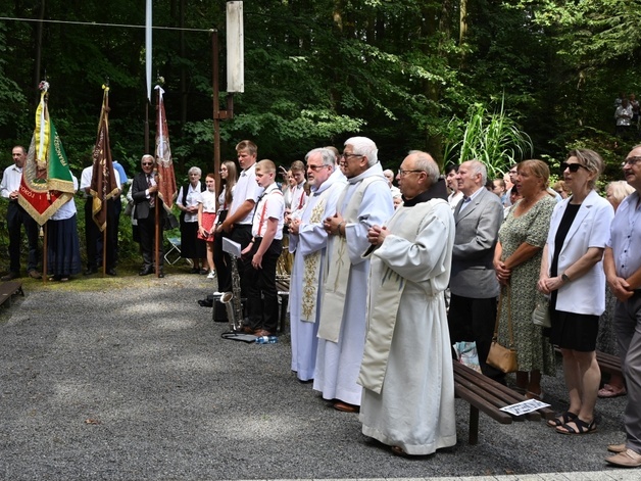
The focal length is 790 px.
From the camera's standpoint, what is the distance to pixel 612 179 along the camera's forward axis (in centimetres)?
1931

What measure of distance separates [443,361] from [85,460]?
7.29ft

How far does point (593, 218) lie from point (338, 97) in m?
14.8

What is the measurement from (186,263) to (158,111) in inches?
124

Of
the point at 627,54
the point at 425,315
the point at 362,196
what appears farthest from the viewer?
the point at 627,54

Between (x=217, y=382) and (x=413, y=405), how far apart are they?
2.38 m

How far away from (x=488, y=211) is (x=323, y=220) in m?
1.35

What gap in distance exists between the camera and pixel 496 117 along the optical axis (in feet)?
50.9

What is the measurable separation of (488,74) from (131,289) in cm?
1401

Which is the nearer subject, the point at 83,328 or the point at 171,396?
the point at 171,396

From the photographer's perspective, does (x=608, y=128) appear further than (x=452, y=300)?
Yes

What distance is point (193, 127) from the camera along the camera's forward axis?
58.4 feet

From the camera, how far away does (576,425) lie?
17.8 ft

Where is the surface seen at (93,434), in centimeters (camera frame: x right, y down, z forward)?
(-148, 127, 518)

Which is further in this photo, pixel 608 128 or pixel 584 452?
pixel 608 128

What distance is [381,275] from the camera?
4.97 meters

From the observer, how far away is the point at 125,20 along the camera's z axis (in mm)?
20371

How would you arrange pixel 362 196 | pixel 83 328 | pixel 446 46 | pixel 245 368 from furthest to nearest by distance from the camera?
pixel 446 46 → pixel 83 328 → pixel 245 368 → pixel 362 196

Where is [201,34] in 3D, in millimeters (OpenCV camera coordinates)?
(-3141, -5447, 20941)

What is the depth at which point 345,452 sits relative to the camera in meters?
4.90

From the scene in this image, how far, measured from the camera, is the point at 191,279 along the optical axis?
41.9 ft

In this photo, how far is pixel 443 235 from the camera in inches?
187

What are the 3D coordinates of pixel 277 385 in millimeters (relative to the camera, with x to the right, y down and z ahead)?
(-364, 1215, 6647)
